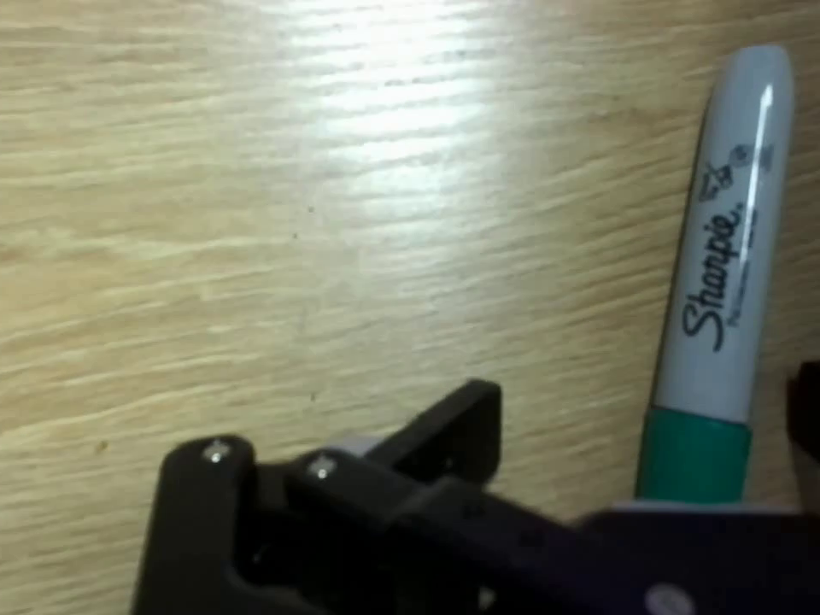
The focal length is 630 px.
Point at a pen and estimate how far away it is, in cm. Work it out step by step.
Position in the image: (696, 434)
Endpoints: (675, 267), (768, 280)
Apparent size = √((768 - 675)² + (280 - 267)²) = 94 px
Physical size ≈ 2.0 cm
Distance from the camera = focal length × physical size / apparent size = 630 × 2.0 / 94 = 13.4 cm
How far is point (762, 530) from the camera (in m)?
0.092
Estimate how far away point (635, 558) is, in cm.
7.6
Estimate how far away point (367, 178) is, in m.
0.142
